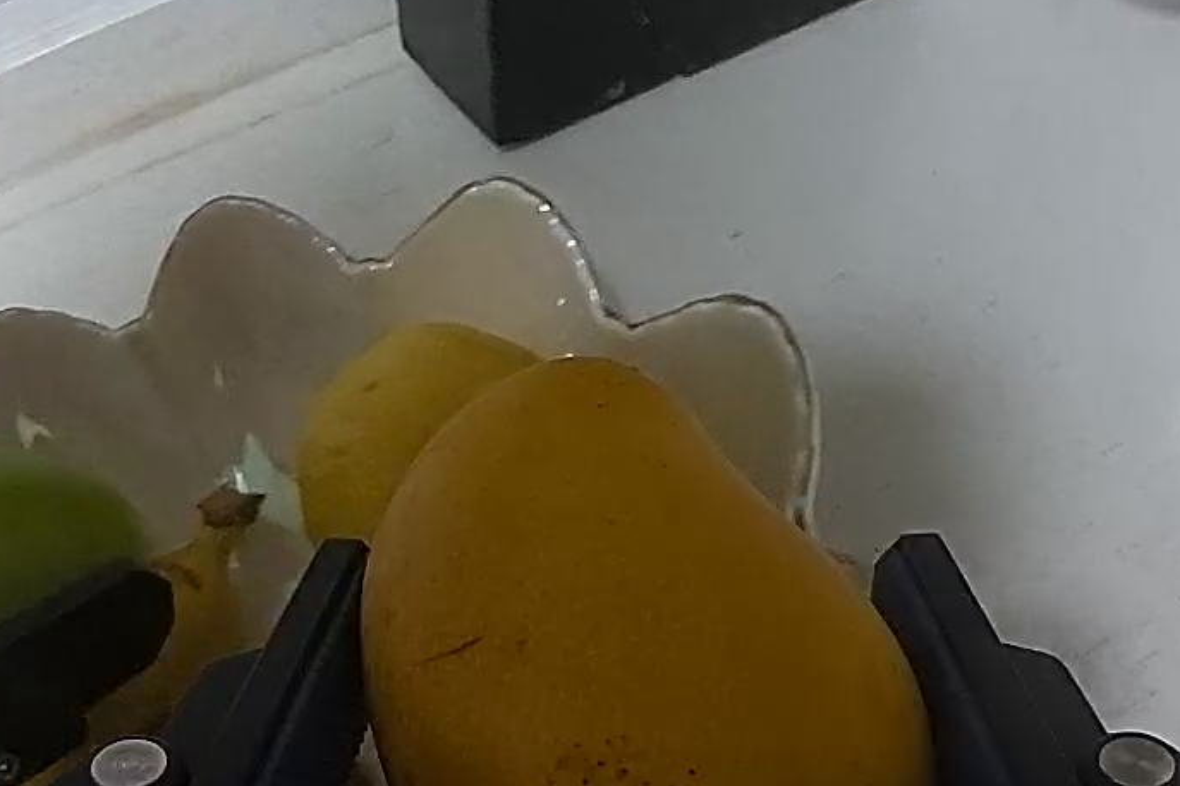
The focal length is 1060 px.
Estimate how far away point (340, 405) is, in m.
0.169
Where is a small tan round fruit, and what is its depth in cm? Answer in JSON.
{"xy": [377, 411], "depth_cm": 16.5}
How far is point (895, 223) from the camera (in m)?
0.277
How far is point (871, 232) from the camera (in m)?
0.276
